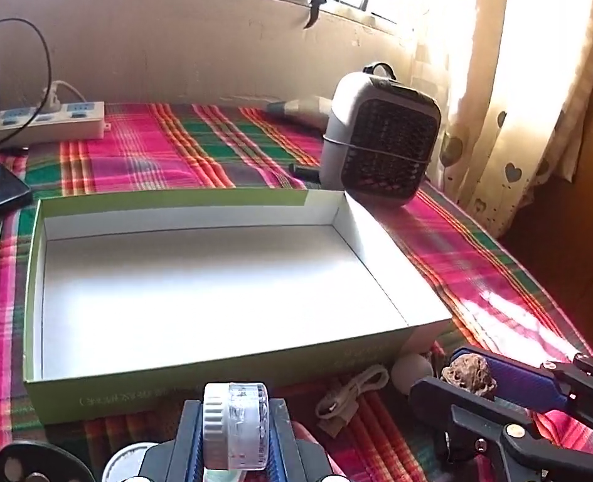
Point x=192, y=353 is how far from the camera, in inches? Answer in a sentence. Point x=192, y=353 lies at roughly 7.6 inches from the camera.
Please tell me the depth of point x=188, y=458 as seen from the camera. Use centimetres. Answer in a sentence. The depth of point x=188, y=458 is 7.7 centimetres.
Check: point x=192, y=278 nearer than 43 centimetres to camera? yes
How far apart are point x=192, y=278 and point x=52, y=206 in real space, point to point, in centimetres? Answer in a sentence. distance from point x=192, y=278 to point x=52, y=206 is roughly 10.7 centimetres
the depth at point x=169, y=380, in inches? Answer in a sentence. Point x=169, y=380 sits 5.8 inches from the camera.
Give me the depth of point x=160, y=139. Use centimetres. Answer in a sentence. Point x=160, y=139 sits 42.0 centimetres from the camera.
